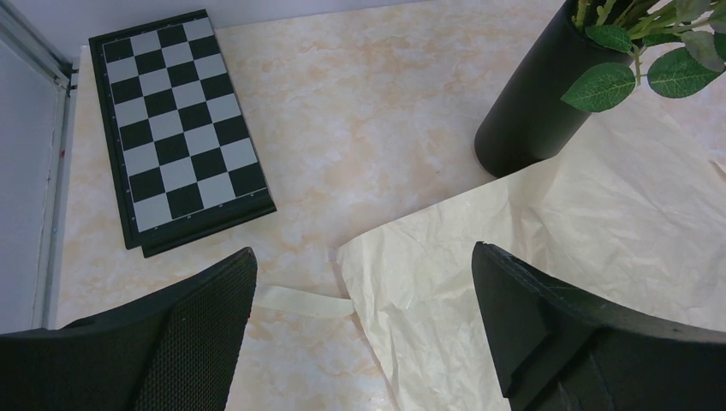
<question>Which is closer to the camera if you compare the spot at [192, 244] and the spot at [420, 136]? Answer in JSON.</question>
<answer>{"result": "spot at [192, 244]"}</answer>
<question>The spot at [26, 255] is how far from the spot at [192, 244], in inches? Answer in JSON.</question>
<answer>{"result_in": 8}</answer>
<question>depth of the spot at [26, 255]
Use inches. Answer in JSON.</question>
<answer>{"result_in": 18}</answer>
